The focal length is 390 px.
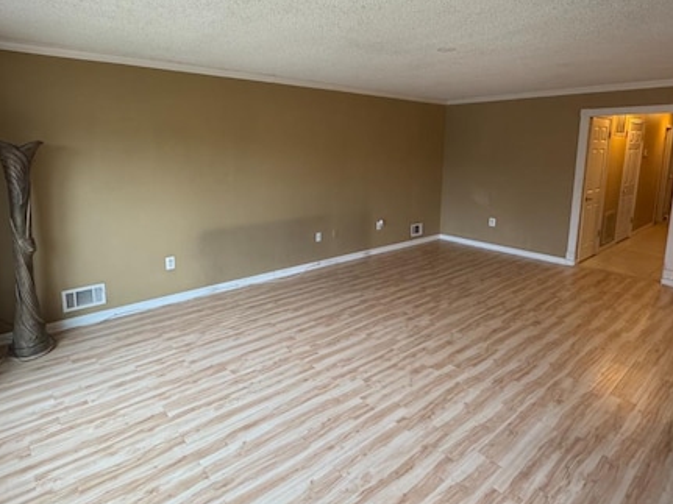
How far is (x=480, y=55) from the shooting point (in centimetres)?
316

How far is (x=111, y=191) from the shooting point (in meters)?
3.20

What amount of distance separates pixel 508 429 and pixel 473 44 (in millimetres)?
2507

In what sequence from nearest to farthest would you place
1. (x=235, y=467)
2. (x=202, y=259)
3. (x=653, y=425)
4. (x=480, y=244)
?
(x=235, y=467) → (x=653, y=425) → (x=202, y=259) → (x=480, y=244)

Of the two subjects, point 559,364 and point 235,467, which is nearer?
point 235,467

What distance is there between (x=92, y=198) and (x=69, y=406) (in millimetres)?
1638

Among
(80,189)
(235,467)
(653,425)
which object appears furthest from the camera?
(80,189)

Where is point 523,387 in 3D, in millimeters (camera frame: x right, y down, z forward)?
(1172, 837, 2775)

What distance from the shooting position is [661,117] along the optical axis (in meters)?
7.14

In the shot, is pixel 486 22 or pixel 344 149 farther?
pixel 344 149

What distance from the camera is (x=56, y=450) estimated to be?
2.01 meters

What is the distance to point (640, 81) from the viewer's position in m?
4.48

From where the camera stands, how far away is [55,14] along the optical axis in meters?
1.99

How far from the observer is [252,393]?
8.32ft

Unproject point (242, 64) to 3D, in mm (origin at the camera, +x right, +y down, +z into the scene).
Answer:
(-878, -1747, 3402)

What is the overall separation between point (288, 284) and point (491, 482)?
2.82 metres

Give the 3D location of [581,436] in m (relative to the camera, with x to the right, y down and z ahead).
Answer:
(1.28, 0.95, 2.38)

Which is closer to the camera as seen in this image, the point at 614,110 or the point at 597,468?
the point at 597,468

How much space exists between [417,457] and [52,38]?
3.47m

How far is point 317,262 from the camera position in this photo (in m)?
5.03

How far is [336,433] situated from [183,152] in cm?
272

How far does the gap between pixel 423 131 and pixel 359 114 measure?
4.58ft

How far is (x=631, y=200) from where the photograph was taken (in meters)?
6.73
